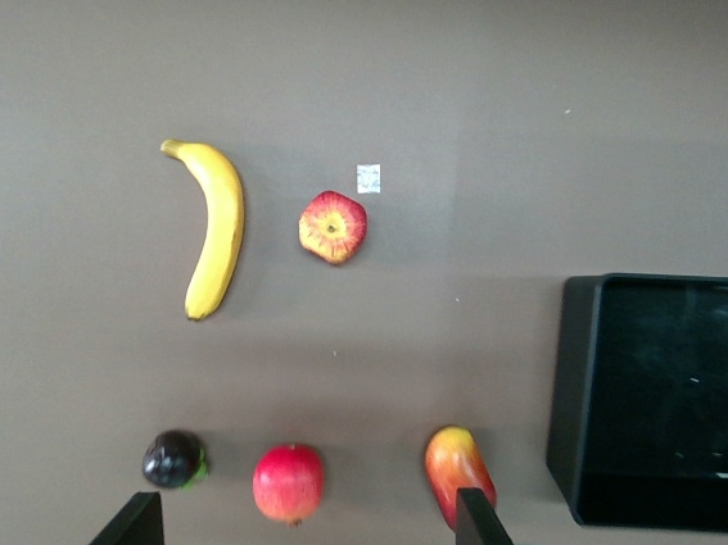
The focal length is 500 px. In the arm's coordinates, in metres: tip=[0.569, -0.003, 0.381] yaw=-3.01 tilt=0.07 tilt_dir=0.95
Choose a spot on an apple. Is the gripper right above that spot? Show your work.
Apple: pixel (334, 227)
Going straight down, the gripper lands at: (353, 319)
Error right in the image ≈ -0.015 m
Error up in the image ≈ 0.099 m
Image right, in the arm's axes = (cos(yaw), sin(yaw)) = (cos(-3.01), sin(-3.01)) = (-0.991, -0.131)
Image up, in the arm's axes = (-sin(yaw), cos(yaw)) = (0.131, -0.991)
Move = error right * image right + error up * image up = -0.015 * (-0.991, -0.131) + 0.099 * (0.131, -0.991) = (0.028, -0.096) m
New position = tip + move = (0.569, -0.003) + (0.028, -0.096) = (0.597, -0.099) m
Length of the move = sqrt(0.028^2 + (-0.096)^2) = 0.100 m
Lined up (within 0.02 m)? 0.100 >= 0.02, so no
